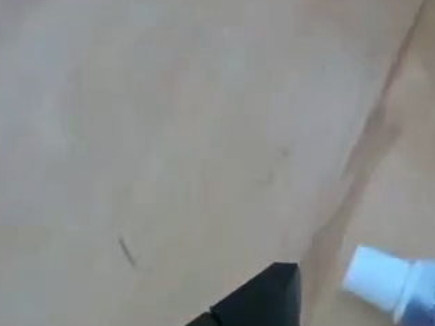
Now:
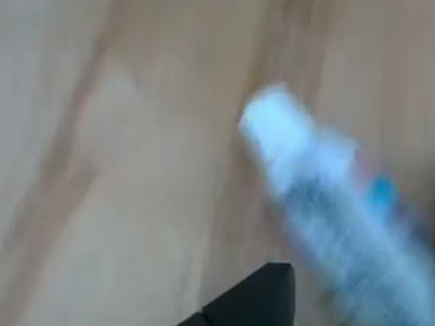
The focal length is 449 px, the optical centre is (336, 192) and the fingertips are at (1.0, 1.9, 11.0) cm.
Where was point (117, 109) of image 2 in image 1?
[414, 90]
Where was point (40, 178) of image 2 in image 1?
[364, 130]
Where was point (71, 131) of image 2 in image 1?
[385, 101]
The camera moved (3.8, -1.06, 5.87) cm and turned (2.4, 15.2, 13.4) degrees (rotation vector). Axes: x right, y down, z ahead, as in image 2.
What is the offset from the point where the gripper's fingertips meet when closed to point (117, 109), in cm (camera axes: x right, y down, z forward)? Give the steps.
Match in image 1: (414, 90)
Lens distortion: small
With the camera's turn undone = (414, 90) rotated by (-2.4, -15.2, -13.4) degrees = (272, 109)
Shift in x = 272 - 117 = 155 px
Pixels from centre = 272 - 336 = -64 px
Depth = (focal length × move right - pixels from centre × move ahead) / shift = (449 × 3.8 - (-64) × 5.87) / 155 = (1706.2 - (-375.68)) / 155 = 2081.88 / 155 = 13.4 cm
Right of the camera = (x - centre x) × depth / focal length = (117 - 336) × 13.4 / 449 = -6.5 cm
Down from the camera = (y - centre y) × depth / focal length = (109 - 192) × 13.4 / 449 = -2.5 cm
Offset = (right, down, depth) - fingertips = (-6.5, -2.5, 13.4) - (1.0, 1.9, 11.0) = (-7.5, -4.4, 2.4) cm
Would closing now pinch that exact spot? no
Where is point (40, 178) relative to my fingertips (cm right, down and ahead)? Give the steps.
Match in image 1: (364, 130)
Lens distortion: small
With the camera's turn undone = (364, 130) rotated by (-2.4, -15.2, -13.4) degrees = (231, 157)
Shift in x = 231 - 40 = 191 px
Pixels from centre = 231 - 336 = -105 px
Depth = (focal length × move right - pixels from centre × move ahead) / shift = (449 × 3.8 - (-105) × 5.87) / 191 = (1706.2 - (-616.35)) / 191 = 2322.55 / 191 = 12.2 cm
Right of the camera = (x - centre x) × depth / focal length = (40 - 336) × 12.2 / 449 = -8.0 cm
Down from the camera = (y - centre y) × depth / focal length = (178 - 192) × 12.2 / 449 = -0.4 cm
Offset = (right, down, depth) - fingertips = (-8.0, -0.4, 12.2) - (1.0, 1.9, 11.0) = (-9.0, -2.3, 1.2) cm
Would closing now pinch that exact spot? no
